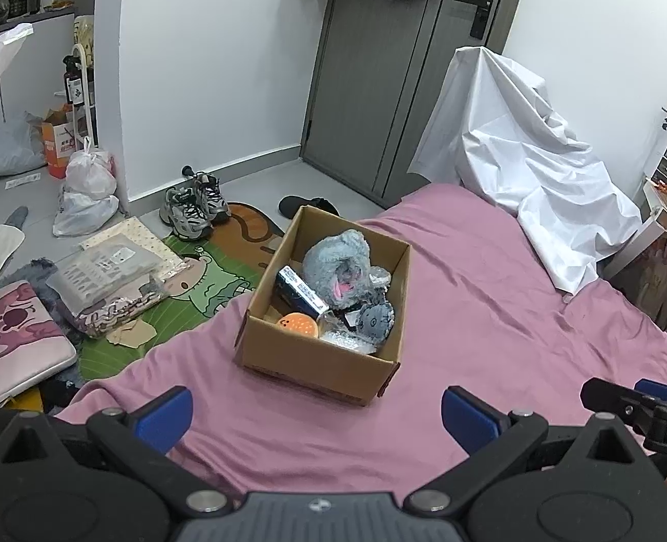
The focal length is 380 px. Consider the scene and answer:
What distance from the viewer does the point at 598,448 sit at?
7.3 cm

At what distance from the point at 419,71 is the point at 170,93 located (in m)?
0.862

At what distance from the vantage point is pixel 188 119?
1.184 m

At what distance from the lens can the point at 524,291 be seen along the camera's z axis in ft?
1.938

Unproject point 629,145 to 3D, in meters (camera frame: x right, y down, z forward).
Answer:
(0.893, -0.396, 0.848)

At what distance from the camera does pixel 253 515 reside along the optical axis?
0.171 feet

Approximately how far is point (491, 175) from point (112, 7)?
112.5 centimetres

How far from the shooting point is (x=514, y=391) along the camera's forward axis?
42.9 centimetres

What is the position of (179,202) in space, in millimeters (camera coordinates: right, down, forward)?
(-495, -228, 1155)

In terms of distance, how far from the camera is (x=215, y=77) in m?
1.163

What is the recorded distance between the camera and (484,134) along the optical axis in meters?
0.798

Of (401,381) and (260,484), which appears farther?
(401,381)

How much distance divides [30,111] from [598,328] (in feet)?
8.018

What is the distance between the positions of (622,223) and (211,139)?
1339 mm

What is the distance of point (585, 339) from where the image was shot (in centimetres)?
52.8

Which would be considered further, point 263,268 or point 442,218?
point 263,268

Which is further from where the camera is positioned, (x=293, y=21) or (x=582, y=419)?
(x=293, y=21)

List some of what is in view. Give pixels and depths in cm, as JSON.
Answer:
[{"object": "open cardboard box", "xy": [317, 367], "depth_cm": 35.3}, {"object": "blue packet", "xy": [303, 291], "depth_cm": 41.8}, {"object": "small grey plush", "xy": [375, 319], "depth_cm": 40.8}, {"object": "grey plush toy", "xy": [338, 264], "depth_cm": 43.4}, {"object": "pink bed sheet", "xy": [502, 315], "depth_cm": 53.2}, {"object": "pink cushion", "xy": [10, 336], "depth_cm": 64.8}]
